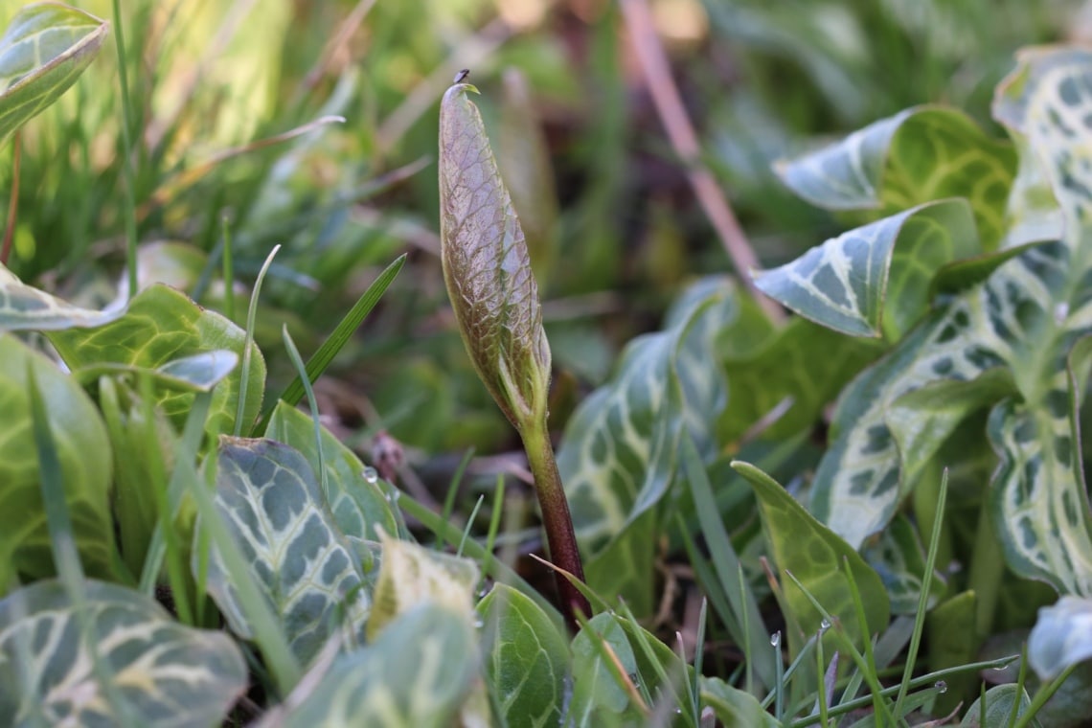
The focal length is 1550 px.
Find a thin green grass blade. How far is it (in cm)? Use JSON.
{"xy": [725, 558], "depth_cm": 35.2}
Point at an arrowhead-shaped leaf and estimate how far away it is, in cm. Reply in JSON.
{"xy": [911, 170], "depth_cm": 38.8}
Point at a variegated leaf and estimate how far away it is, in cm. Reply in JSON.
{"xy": [642, 420], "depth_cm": 39.6}
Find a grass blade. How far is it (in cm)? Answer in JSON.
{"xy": [333, 339], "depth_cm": 33.2}
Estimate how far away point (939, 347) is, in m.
0.366
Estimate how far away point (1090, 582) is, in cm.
33.6
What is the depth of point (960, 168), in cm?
38.7
